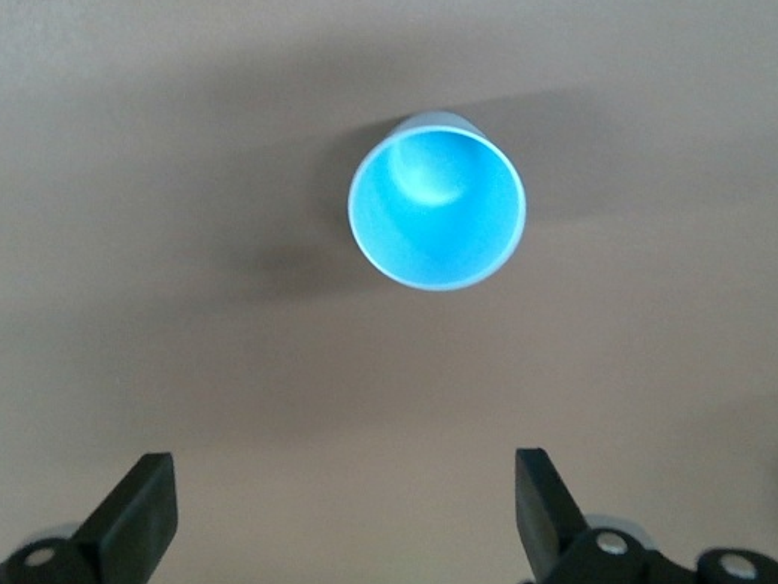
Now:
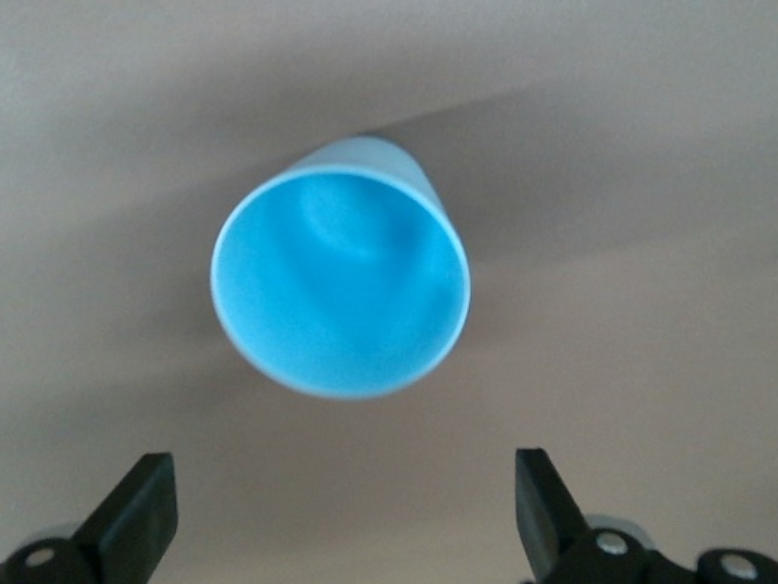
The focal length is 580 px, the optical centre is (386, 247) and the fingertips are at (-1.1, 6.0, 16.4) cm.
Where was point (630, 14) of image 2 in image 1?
[644, 36]
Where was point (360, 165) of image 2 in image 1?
[459, 127]
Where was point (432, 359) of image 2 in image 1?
[483, 269]
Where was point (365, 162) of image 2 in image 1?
[460, 125]
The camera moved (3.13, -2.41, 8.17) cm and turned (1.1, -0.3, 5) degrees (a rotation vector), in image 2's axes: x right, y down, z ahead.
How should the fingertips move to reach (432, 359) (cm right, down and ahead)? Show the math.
Match in image 1: (483, 269)
Lens distortion: small
Corrected for the turn = (483, 269) rotated by (-1.1, 0.3, -5) degrees = (488, 271)
Parallax in y = 271 − 359 = -88 px
Pixels from centre = 271 − 247 = 24 px
Depth = (focal length × move down − pixels from centre × move ahead) / parallax = (580 × (-2.41) − 24 × 8.17) / (-88) = (-1397.8 − 196.08) / (-88) = -1593.88 / (-88) = 18.1 cm
Right of the camera = (x − centre x) × depth / focal length = (432 − 386) × 18.1 / 580 = 1.4 cm
Down from the camera = (y − centre y) × depth / focal length = (359 − 247) × 18.1 / 580 = 3.5 cm
Offset = (right, down, depth) − fingertips = (1.4, 3.5, 18.1) − (-1.1, 6.0, 16.4) = (2.5, -2.5, 1.7) cm
Between the fingers? no
